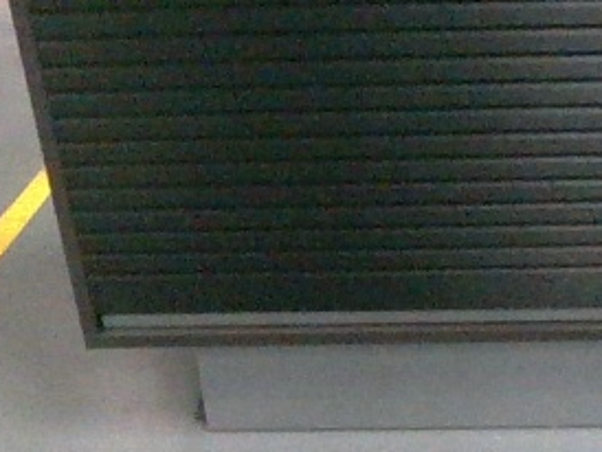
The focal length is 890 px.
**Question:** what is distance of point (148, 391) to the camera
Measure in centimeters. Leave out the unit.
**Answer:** 107.6

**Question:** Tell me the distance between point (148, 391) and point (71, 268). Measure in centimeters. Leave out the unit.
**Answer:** 26.8

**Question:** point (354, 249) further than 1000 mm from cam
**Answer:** nope

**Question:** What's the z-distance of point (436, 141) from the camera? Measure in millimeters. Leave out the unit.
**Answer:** 770

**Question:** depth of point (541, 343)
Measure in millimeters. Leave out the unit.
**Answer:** 902

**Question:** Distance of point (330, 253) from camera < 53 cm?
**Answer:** nope

